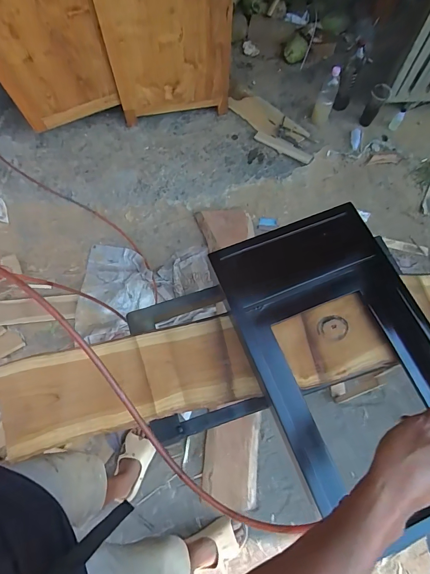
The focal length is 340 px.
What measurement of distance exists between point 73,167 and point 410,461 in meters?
1.57

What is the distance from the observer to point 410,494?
1.023 ft

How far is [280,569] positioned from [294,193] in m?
1.46

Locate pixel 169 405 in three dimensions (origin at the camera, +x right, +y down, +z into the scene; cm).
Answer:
(-7.7, 20.0, 57.9)

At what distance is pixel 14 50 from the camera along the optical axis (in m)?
1.18

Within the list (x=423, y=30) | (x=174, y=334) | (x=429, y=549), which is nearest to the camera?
(x=174, y=334)

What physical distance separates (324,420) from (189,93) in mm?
1442

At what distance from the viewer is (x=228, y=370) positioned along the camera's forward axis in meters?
0.60

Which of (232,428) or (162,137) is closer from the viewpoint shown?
(232,428)

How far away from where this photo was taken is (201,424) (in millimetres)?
581

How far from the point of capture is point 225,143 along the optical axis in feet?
5.09

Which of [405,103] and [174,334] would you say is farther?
[405,103]

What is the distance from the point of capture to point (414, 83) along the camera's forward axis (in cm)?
145.8

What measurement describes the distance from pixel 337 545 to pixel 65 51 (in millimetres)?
1532

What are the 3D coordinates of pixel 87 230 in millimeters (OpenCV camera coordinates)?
(-551, -243, 1480)

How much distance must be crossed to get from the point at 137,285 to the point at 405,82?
1413 millimetres

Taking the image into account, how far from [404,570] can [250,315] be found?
1136 millimetres

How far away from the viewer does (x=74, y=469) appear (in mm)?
700

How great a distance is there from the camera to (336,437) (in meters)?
1.27

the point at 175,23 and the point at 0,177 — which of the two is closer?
the point at 175,23

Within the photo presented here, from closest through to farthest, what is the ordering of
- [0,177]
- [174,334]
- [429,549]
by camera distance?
[174,334], [429,549], [0,177]

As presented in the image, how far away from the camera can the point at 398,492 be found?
1.019ft

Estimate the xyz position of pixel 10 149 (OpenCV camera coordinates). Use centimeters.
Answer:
(-91.8, -62.0, 154.3)
